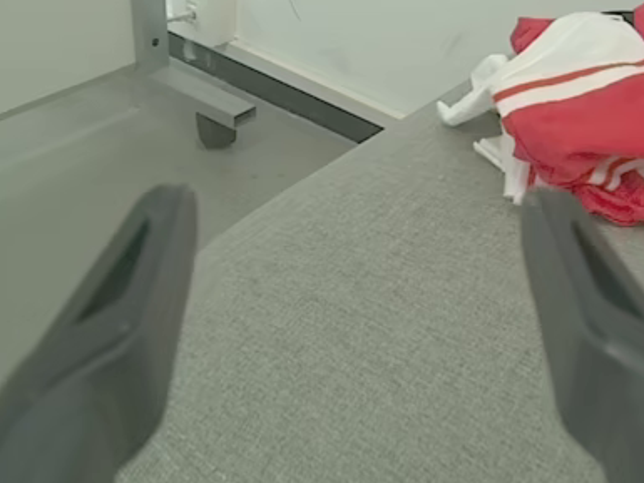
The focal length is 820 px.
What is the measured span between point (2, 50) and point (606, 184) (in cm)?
65.4

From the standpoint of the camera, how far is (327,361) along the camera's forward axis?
29.4cm

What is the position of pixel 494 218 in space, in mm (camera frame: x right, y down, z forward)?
(75, -11, 358)

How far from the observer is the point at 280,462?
0.865ft

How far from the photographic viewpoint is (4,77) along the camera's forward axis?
2.663 feet

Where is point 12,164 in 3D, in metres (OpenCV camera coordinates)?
(-0.346, -0.086, 0.901)

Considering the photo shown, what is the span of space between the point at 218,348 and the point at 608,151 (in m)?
0.17

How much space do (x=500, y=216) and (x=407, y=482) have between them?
0.462 ft

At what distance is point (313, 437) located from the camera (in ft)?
0.89

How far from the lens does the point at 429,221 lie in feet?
1.17

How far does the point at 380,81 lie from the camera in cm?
94.1

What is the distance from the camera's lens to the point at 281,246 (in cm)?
34.9

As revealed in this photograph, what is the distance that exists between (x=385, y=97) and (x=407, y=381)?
70.0 centimetres

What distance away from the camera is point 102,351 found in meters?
0.08

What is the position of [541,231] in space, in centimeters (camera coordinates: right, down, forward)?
(2.6, -0.1, 9.9)

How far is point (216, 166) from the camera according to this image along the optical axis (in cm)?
92.4
